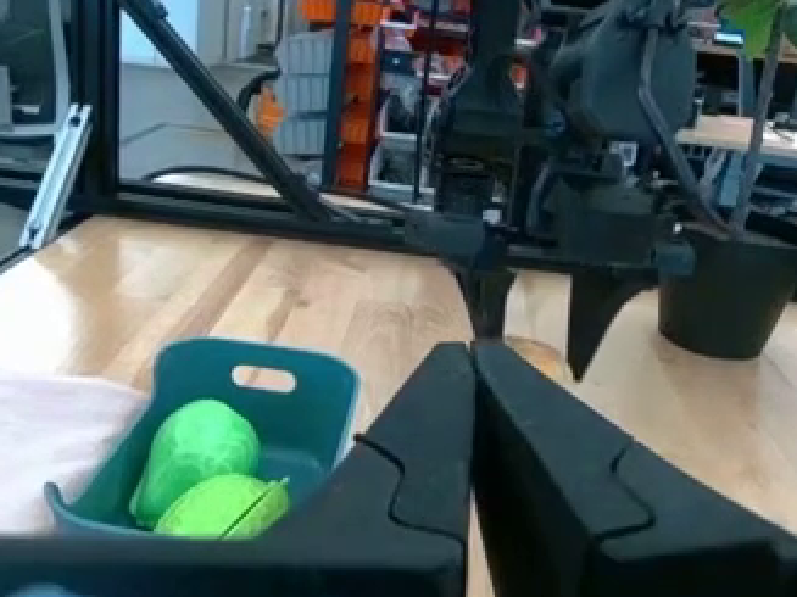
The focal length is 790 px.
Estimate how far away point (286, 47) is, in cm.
268.3
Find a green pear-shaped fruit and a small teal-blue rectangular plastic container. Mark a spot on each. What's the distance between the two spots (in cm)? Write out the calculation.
Green pear-shaped fruit: at (203, 442), depth ≈ 34.3 cm
Small teal-blue rectangular plastic container: at (301, 417), depth ≈ 40.1 cm
Difference across the image ≈ 3.6 cm
Depth difference = 40.1 − 34.3 = 5.8 cm
Distance = √(difference across the image² + depth difference²) = √(3.6² + 5.8²) = 6.8 cm
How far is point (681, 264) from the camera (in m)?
0.492
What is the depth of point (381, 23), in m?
2.446
